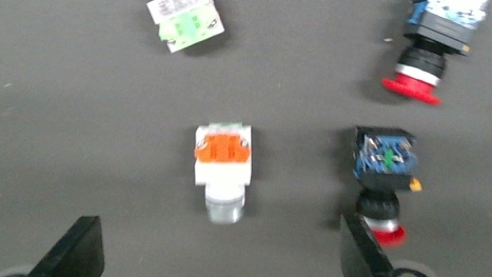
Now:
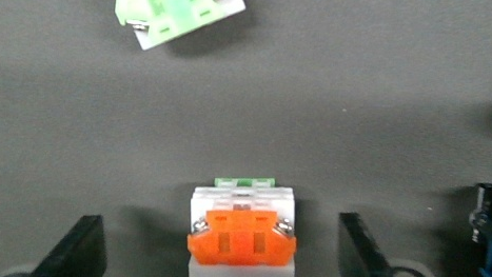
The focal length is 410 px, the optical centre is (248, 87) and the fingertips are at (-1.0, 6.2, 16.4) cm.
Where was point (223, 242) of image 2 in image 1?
[213, 151]
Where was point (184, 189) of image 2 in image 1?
[191, 129]
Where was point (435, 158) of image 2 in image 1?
[330, 111]
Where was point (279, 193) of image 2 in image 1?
[243, 128]
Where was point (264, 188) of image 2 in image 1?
[236, 126]
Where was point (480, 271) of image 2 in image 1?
[355, 173]
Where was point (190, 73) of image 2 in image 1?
[194, 65]
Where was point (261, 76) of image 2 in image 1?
[233, 66]
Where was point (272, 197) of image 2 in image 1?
[239, 130]
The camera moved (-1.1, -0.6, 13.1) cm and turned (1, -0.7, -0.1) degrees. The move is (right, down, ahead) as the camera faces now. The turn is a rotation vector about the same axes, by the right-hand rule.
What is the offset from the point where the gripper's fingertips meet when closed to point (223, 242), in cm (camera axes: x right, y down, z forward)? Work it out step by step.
Match in image 1: (213, 151)
Lens distortion: small
Without the rotation = (213, 151) rotated by (-1, 0.7, 0.1) degrees = (218, 158)
Disparity in y = 158 - 242 = -84 px
Pixels from centre = 158 - 87 = 71 px
Depth = (focal length * move down - pixels from centre * move ahead) / disparity = (410 * (-0.6) - 71 * 13.1) / (-84) = (-246 - 930.1) / (-84) = -1176.1 / (-84) = 14.0 cm
Right of the camera = (x - centre x) * depth / focal length = (223 - 248) * 14.0 / 410 = -0.9 cm
Down from the camera = (y - centre y) * depth / focal length = (242 - 87) * 14.0 / 410 = 5.3 cm
From the fingertips = (right, down, depth) - fingertips = (-0.9, 5.3, 14.0) - (-1.0, 6.2, 16.4) = (0.1, -0.9, -2.4) cm
Would the fingertips close on that exact spot? maybe
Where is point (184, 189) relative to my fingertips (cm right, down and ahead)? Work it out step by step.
Match in image 1: (191, 129)
Lens distortion: small
Without the rotation = (191, 129) rotated by (-1, 0.7, 0.1) degrees = (196, 136)
Disparity in y = 136 - 189 = -53 px
Pixels from centre = 136 - 87 = 49 px
Depth = (focal length * move down - pixels from centre * move ahead) / disparity = (410 * (-0.6) - 49 * 13.1) / (-53) = (-246 - 641.9) / (-53) = -887.9 / (-53) = 16.8 cm
Right of the camera = (x - centre x) * depth / focal length = (184 - 248) * 16.8 / 410 = -2.6 cm
Down from the camera = (y - centre y) * depth / focal length = (189 - 87) * 16.8 / 410 = 4.2 cm
From the fingertips = (right, down, depth) - fingertips = (-2.6, 4.2, 16.8) - (-1.0, 6.2, 16.4) = (-1.6, -2.0, 0.4) cm
Would the fingertips close on that exact spot? no
